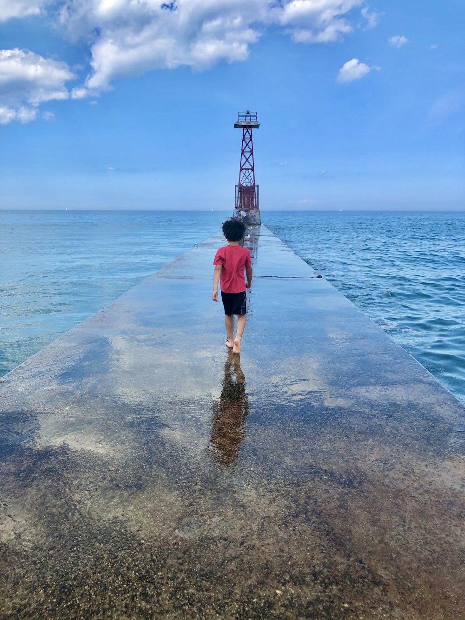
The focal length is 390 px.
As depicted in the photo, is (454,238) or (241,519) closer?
(241,519)

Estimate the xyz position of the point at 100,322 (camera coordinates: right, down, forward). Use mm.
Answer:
(-1783, 170, 5309)

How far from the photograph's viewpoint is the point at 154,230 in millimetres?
47500

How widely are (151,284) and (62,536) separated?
676 centimetres

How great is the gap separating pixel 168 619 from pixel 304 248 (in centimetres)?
2636

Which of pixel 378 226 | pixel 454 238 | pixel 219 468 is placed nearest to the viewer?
pixel 219 468

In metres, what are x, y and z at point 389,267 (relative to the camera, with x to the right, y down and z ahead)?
(6.98, -1.88, 17.45)

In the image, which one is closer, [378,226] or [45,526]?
[45,526]

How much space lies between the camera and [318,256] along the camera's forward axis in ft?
72.2

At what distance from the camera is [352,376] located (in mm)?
3660

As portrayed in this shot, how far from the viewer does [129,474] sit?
2.22m

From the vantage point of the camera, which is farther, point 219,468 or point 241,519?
point 219,468

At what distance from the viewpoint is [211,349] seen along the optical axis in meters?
4.39

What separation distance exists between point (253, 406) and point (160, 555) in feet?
4.88

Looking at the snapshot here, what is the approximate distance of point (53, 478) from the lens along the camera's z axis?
7.11 ft

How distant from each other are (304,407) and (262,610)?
5.47ft

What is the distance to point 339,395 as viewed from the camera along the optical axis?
3.25 meters

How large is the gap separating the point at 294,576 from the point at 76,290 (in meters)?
12.4

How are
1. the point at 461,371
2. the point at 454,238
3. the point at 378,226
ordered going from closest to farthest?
the point at 461,371 → the point at 454,238 → the point at 378,226

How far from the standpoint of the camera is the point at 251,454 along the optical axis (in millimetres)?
2439

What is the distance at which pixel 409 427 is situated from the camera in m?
2.76

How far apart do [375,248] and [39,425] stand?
89.9 ft

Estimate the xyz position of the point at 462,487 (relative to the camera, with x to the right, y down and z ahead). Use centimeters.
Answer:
(127, 98, 216)
